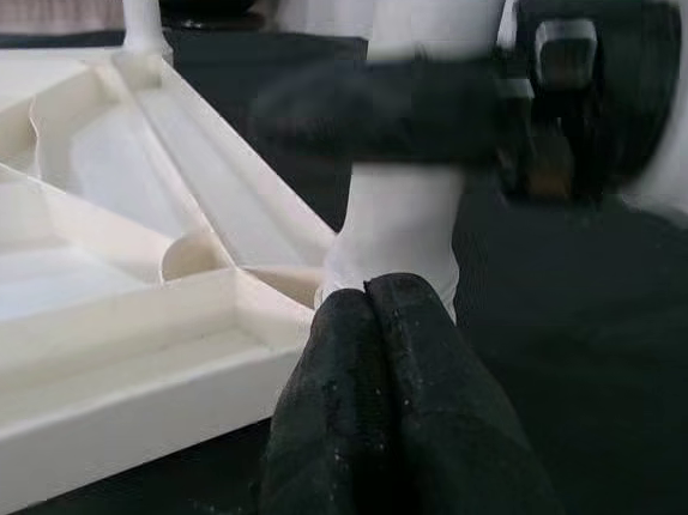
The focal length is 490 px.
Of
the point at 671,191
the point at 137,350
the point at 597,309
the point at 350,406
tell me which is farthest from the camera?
the point at 597,309

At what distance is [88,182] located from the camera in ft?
0.926

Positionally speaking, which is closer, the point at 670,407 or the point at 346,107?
the point at 346,107

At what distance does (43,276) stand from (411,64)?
191 mm

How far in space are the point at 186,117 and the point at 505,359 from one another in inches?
11.57

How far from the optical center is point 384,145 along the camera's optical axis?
5.24 inches

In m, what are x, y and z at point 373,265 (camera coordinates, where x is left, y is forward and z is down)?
(-0.010, 0.178, 0.003)

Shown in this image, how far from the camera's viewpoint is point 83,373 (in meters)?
0.179

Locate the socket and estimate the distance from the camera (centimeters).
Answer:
(400, 238), 17.2 centimeters

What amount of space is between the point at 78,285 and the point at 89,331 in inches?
2.12

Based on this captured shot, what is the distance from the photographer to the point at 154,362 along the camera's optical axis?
191 millimetres

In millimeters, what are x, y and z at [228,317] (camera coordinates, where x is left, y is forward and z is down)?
(48, 204, 25)

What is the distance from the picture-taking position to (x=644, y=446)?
0.638 feet

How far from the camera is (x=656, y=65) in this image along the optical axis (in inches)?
4.36

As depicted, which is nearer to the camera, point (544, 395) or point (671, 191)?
point (671, 191)

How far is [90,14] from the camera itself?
1.089 meters

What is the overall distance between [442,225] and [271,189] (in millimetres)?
136

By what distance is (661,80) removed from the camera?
11.1 cm
